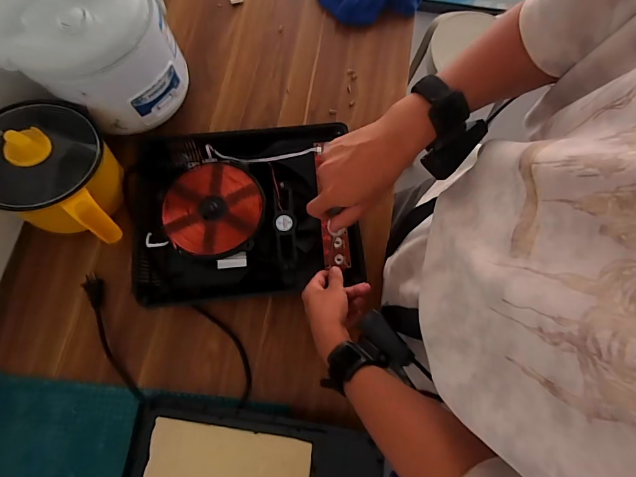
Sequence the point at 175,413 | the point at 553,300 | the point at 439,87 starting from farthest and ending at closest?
the point at 175,413 → the point at 439,87 → the point at 553,300

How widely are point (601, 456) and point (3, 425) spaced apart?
0.724 meters

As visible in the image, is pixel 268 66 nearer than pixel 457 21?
Yes

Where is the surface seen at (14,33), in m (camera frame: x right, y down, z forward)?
(-0.388, -0.263, 0.478)

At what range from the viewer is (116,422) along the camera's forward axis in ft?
1.868

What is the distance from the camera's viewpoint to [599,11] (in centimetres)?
28.9

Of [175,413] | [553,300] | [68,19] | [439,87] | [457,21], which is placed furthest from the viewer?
[457,21]

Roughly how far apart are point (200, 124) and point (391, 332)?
50.3 centimetres

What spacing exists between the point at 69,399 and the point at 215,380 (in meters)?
0.221

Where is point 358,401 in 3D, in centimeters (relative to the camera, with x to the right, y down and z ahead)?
(4.1, 16.6, 38.7)

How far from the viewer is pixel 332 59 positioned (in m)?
0.724

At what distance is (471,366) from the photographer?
0.294m

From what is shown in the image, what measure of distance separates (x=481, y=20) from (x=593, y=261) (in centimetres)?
113.9

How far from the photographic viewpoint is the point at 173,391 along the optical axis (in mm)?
563

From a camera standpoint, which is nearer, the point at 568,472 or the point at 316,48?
the point at 568,472

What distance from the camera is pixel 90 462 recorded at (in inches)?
22.02

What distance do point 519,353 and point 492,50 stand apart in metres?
0.266

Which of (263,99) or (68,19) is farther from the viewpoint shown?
(263,99)

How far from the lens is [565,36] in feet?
1.001

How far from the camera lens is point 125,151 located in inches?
26.42

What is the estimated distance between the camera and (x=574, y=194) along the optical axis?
0.735 feet

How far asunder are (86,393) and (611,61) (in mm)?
746

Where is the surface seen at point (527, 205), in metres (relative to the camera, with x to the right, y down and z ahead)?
(0.155, -0.025, 0.272)
